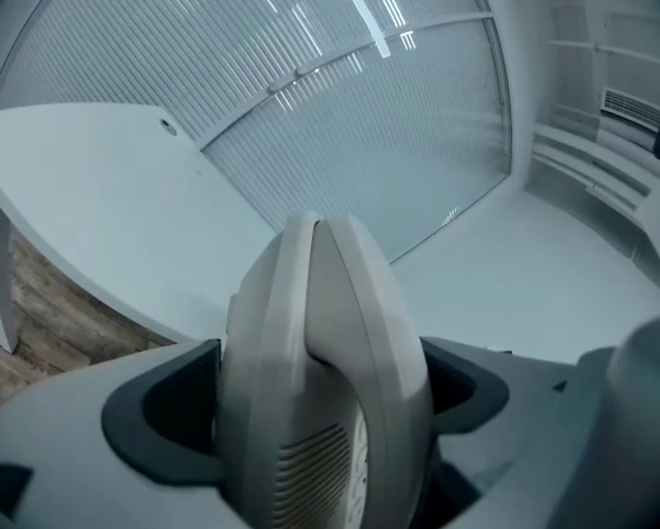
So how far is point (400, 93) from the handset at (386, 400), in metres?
About 0.971 m, straight-line.
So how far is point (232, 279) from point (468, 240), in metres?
About 1.467 m, straight-line.
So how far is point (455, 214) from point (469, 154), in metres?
About 0.401 m, straight-line.
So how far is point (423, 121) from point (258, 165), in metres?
About 0.768 m, straight-line.
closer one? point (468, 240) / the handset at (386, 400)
I'd say the handset at (386, 400).
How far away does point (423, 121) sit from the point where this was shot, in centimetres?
Point (423, 121) sits about 70.4 cm away.
